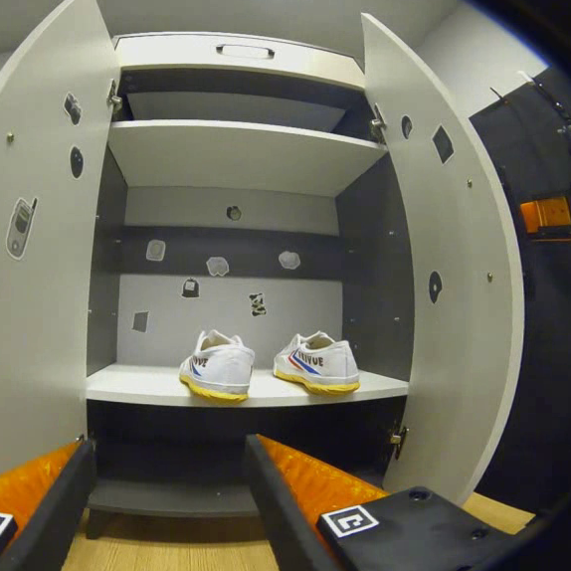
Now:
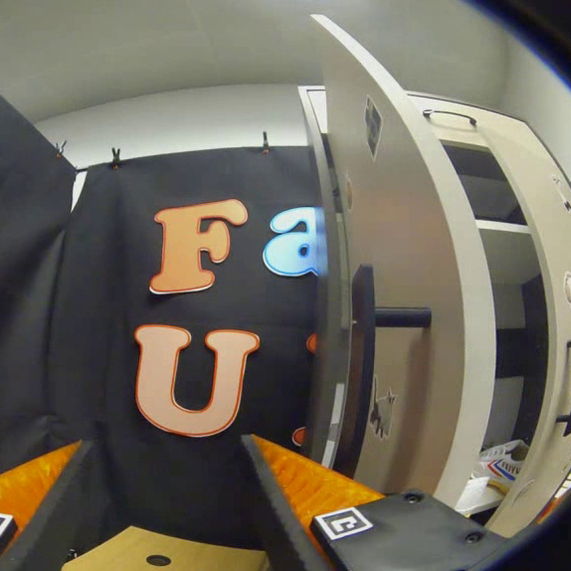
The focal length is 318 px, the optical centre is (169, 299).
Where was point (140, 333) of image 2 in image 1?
out of view
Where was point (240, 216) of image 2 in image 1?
hidden
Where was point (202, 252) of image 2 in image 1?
hidden
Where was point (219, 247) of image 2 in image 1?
hidden
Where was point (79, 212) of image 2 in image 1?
out of view
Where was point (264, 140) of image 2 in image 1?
hidden
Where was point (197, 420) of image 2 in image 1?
hidden
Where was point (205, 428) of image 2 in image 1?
hidden
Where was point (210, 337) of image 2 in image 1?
hidden
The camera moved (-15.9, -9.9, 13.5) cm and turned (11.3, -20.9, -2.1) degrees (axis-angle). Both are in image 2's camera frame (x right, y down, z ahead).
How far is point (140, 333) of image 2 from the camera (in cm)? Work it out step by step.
Match in image 1: out of view, so can't triangulate
Estimated depth ≈ 90.3 cm
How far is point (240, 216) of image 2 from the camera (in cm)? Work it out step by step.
Match in image 1: hidden, so can't triangulate
Estimated depth ≈ 91.6 cm
